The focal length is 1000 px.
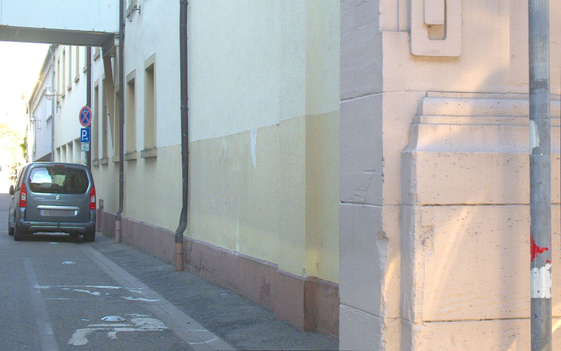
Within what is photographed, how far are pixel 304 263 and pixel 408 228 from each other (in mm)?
5202

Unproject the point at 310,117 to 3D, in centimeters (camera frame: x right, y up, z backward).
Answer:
(26, 44, -808)

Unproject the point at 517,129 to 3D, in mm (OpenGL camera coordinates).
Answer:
(737, 131, -3091)

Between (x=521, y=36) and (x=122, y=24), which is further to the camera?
(x=122, y=24)

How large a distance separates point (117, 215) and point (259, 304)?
578 inches

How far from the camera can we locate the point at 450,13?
307 centimetres

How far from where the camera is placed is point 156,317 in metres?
9.67

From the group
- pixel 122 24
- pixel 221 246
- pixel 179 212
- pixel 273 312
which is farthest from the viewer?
pixel 122 24

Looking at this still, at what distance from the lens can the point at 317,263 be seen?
8029mm

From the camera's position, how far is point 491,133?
3060 mm

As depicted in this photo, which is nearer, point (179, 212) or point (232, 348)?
point (232, 348)

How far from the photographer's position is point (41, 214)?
2201 cm

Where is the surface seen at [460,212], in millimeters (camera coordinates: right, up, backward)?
(541, -120, -2973)

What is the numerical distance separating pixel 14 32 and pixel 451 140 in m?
19.8

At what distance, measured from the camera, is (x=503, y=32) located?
314 cm

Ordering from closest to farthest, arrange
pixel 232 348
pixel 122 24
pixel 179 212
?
pixel 232 348, pixel 179 212, pixel 122 24

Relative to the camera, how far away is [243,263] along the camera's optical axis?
10697 millimetres

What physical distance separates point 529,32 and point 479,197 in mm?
569

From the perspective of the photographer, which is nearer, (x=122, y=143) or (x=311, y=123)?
(x=311, y=123)

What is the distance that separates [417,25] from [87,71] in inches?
1287

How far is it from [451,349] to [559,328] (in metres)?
0.35

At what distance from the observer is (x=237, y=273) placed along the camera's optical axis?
1095 centimetres

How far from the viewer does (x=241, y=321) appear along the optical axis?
30.0 feet
